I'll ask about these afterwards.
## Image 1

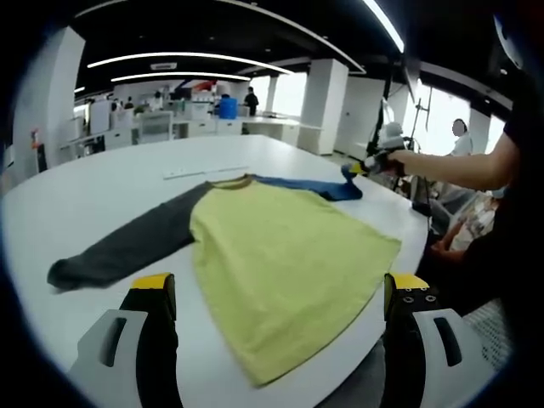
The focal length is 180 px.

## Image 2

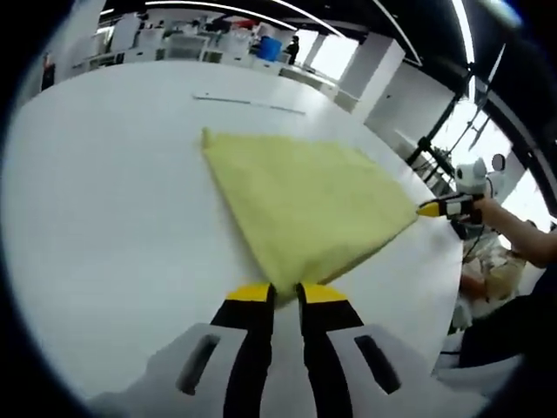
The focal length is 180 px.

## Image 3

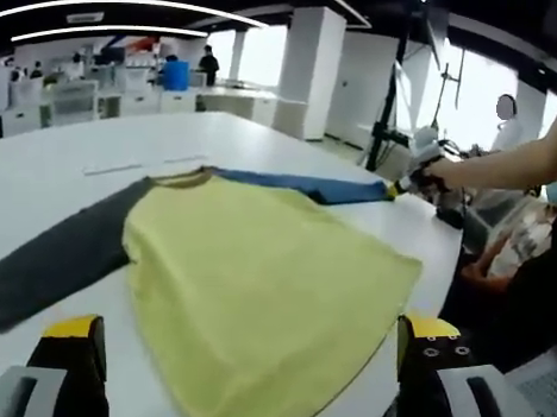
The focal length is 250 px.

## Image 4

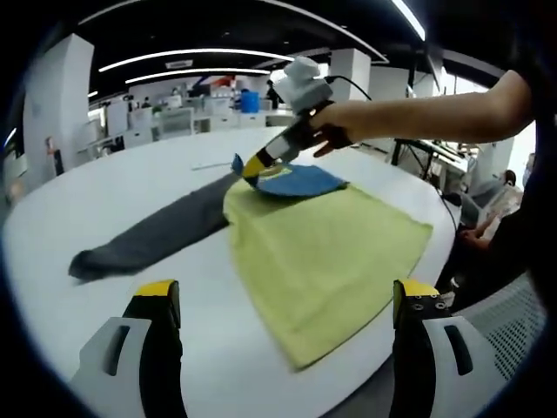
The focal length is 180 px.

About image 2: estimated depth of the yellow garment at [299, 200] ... 18.3 centimetres
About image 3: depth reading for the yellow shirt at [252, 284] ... 25.4 centimetres
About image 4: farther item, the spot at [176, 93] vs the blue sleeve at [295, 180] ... the spot at [176, 93]
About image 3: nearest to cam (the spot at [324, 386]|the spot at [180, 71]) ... the spot at [324, 386]
